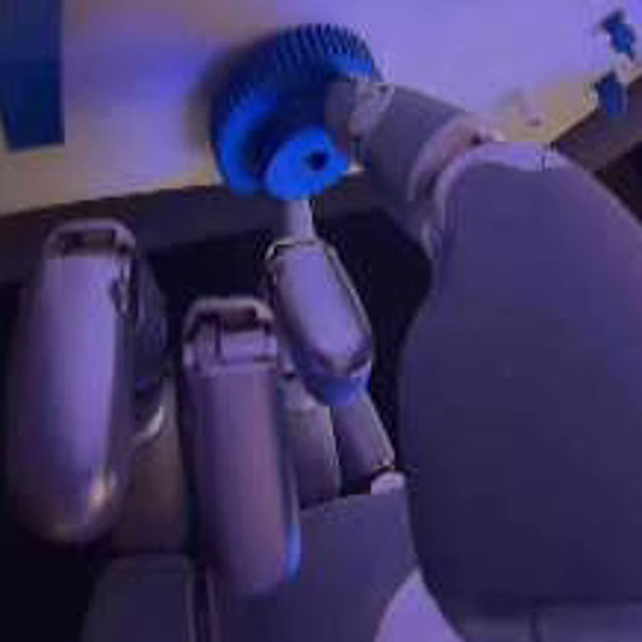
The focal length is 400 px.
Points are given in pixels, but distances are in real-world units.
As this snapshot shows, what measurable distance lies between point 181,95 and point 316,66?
0.043m

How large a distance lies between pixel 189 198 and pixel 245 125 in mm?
84

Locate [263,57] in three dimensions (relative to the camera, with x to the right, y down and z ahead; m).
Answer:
(-0.019, -0.061, 0.107)

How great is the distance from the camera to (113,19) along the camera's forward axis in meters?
0.079

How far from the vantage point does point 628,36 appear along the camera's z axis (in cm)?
13.8

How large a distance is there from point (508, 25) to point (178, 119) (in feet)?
0.433

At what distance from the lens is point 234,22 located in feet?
0.313

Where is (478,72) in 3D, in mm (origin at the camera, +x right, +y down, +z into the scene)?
(73, -95, 163)

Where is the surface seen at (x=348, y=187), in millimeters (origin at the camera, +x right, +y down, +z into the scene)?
(17, -70, 256)

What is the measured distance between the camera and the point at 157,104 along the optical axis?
11.3cm

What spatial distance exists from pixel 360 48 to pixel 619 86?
219mm

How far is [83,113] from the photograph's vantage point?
10.2cm

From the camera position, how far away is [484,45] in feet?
0.468

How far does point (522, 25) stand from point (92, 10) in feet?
0.522

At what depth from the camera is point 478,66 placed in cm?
15.8

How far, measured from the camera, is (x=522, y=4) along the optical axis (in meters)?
0.121

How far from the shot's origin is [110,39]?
0.274 ft

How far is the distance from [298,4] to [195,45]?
0.030 meters
